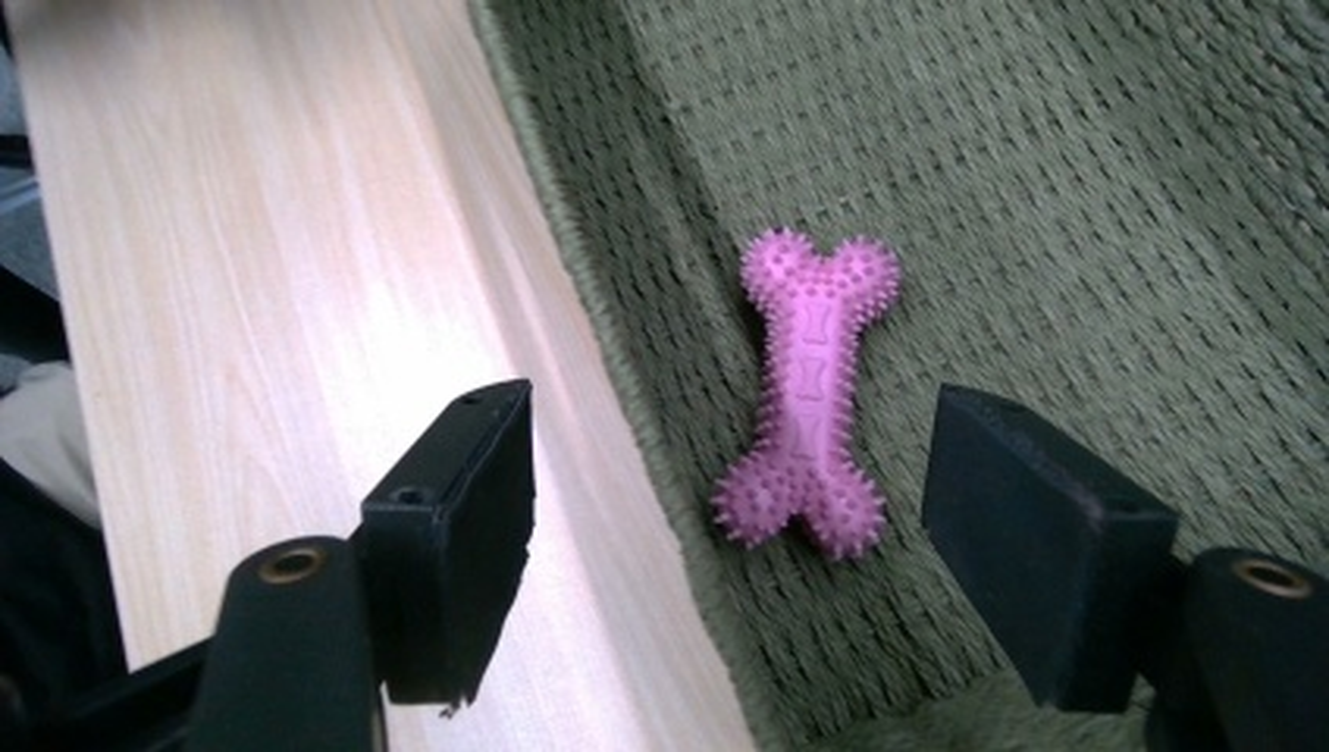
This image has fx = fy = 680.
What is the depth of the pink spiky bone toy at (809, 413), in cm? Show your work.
Actual size ≈ 9.5 cm
Edges: (797, 520), (829, 255)
Size in pixels = √((829 - 797)² + (520 - 255)²) = 267 px
Depth = focal length × actual size / size in pixels = 680 × 9.5 / 267 = 24.2 cm
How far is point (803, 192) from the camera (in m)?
0.286
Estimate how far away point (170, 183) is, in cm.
33.2
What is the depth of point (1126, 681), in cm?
7.1
